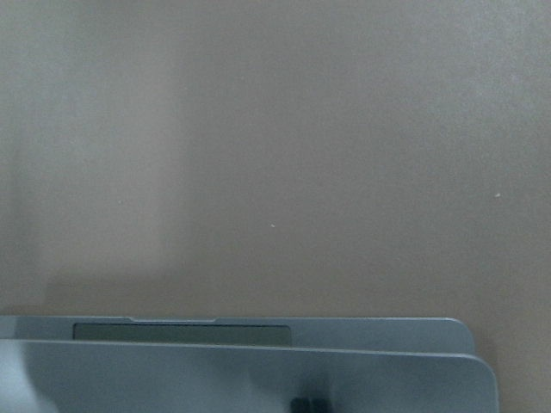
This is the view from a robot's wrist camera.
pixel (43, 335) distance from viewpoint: 0.240 m.
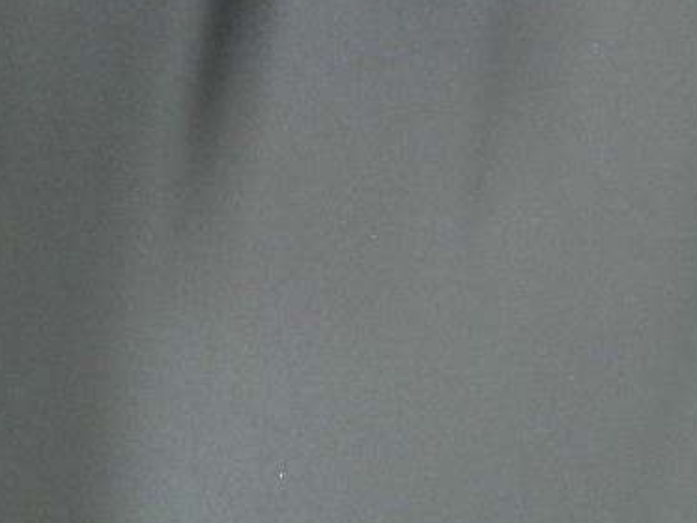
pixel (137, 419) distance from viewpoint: 0.311 m.
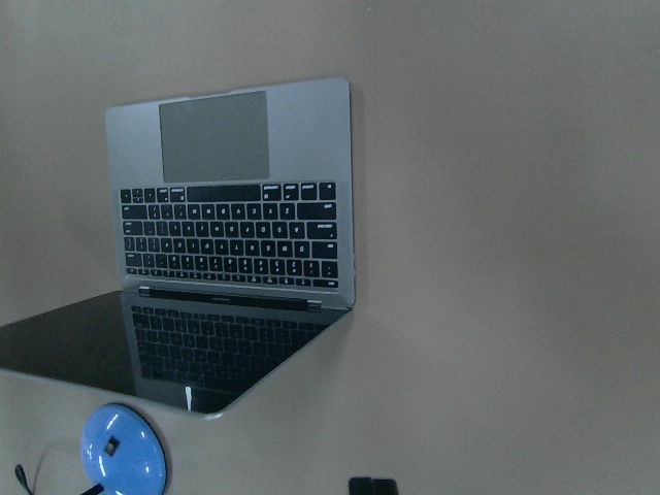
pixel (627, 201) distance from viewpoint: 0.350 m.
